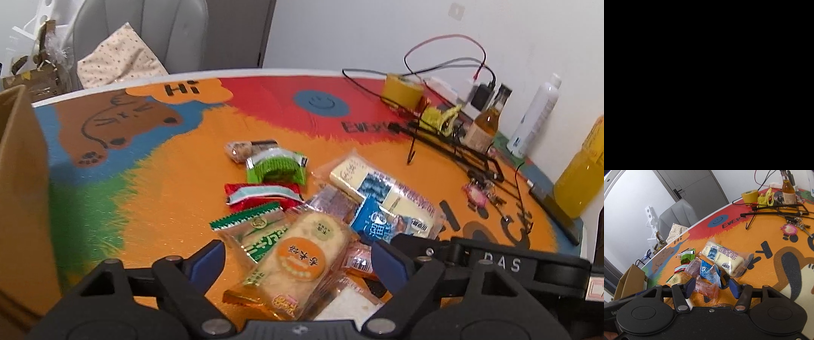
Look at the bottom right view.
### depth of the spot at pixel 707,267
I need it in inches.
~7.7 in

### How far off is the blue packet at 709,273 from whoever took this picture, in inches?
~7.3 in

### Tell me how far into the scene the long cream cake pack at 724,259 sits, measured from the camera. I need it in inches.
~7.3 in

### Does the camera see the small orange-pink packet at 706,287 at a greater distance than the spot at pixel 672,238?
no

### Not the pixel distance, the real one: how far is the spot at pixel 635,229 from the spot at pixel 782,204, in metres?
~2.353 m

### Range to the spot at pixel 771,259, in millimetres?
~164 mm

